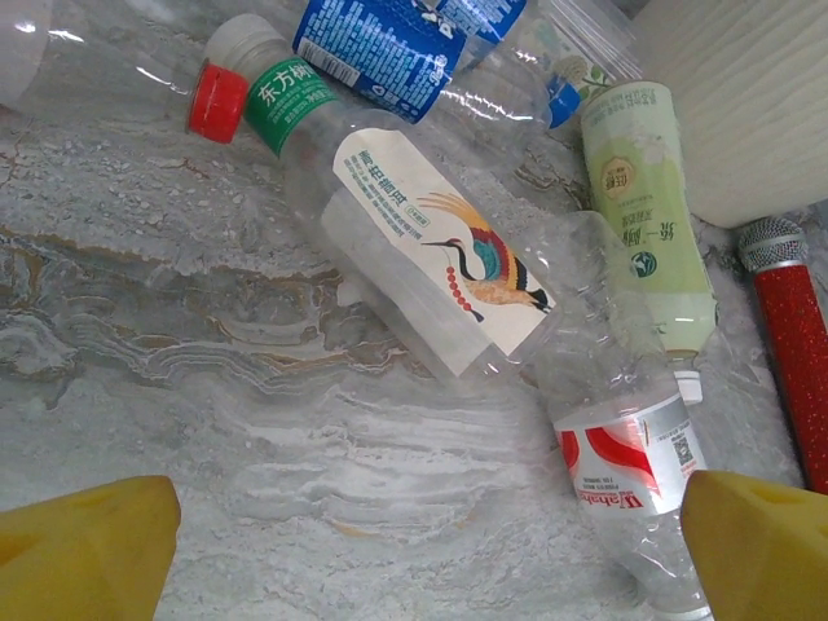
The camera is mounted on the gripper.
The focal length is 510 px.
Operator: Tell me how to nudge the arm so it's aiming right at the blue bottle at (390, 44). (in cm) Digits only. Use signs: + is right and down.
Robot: (-1.9, -8.3)
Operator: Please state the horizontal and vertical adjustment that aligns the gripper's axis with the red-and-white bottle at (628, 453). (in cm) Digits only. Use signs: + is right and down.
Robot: (9.8, 9.6)
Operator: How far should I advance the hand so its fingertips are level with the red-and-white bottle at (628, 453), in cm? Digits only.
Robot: 12.3
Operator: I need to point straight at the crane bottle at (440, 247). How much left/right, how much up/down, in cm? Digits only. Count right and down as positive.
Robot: (0.6, -0.2)
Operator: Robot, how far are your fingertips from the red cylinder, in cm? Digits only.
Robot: 43.1
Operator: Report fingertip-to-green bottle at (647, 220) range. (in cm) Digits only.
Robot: 28.0
